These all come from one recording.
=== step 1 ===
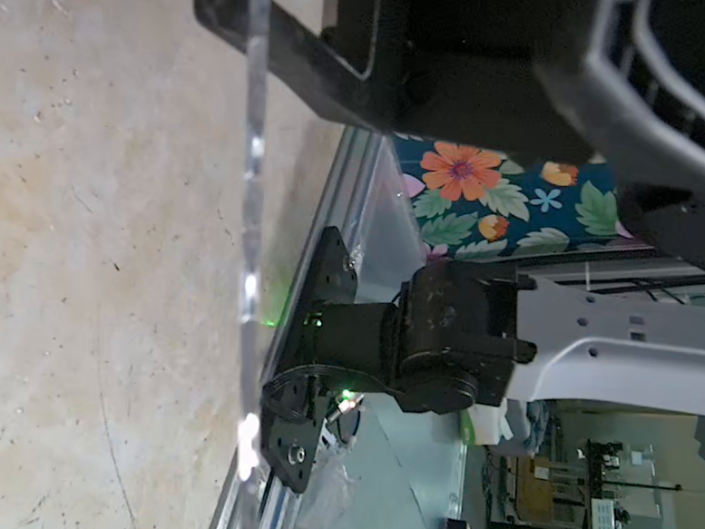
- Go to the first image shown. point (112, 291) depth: 0.276 m.
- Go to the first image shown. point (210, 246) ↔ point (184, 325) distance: 0.052 m.
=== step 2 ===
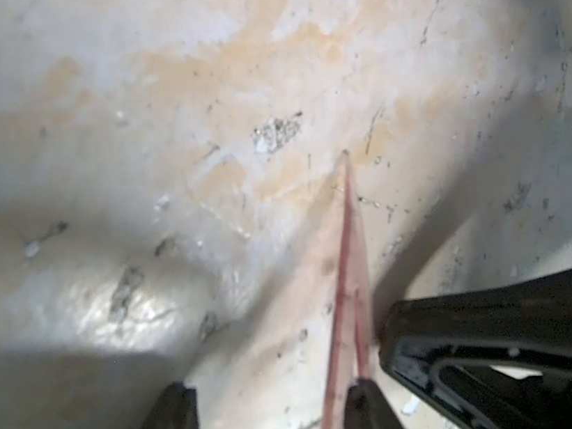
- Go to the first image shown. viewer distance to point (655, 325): 0.376 m.
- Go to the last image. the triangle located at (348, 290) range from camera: 0.120 m.
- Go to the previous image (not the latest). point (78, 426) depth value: 0.251 m.
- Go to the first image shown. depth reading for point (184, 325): 0.328 m.
